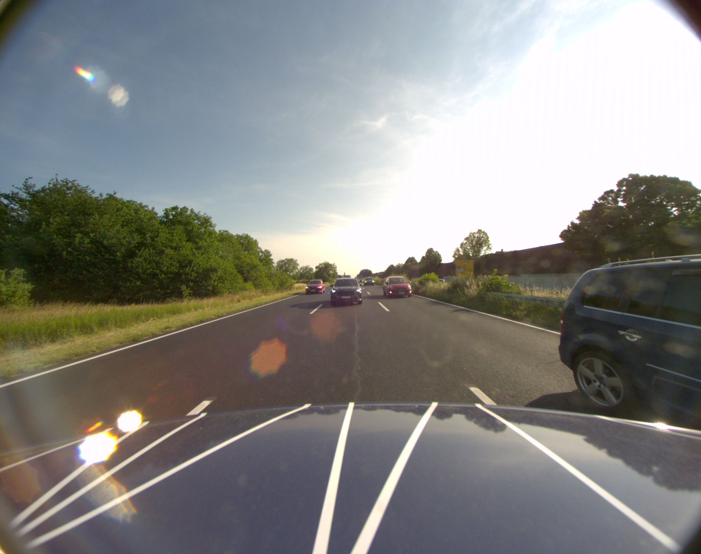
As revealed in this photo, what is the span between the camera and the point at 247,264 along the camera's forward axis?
105 feet

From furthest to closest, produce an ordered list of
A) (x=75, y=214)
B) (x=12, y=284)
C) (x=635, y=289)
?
(x=75, y=214), (x=12, y=284), (x=635, y=289)

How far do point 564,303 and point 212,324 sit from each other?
10672 millimetres

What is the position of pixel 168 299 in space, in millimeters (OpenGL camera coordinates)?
(-16461, -1715, -22064)

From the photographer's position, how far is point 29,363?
5707 millimetres

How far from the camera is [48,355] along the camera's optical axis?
6372 millimetres

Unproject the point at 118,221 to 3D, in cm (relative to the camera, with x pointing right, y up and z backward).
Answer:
(-2310, 573, -2438)

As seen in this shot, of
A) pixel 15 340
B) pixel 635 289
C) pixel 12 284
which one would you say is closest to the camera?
pixel 635 289

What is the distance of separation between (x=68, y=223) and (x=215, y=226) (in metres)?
13.3

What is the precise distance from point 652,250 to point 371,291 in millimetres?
25159

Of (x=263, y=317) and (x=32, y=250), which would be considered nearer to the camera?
(x=263, y=317)

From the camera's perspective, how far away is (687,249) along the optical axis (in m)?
19.1

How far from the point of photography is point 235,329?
8579 millimetres

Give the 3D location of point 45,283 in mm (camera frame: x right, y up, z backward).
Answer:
(-26019, -338, -20869)

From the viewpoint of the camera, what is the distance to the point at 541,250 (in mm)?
36266

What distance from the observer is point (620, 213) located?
2047 centimetres

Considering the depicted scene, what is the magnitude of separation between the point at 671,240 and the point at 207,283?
42.0 m

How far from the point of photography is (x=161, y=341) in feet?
23.4

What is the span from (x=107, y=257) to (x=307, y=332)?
80.9ft

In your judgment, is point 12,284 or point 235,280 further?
point 235,280

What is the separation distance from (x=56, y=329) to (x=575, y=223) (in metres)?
36.7

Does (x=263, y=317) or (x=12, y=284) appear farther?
(x=12, y=284)

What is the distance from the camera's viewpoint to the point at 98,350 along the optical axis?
6669 mm
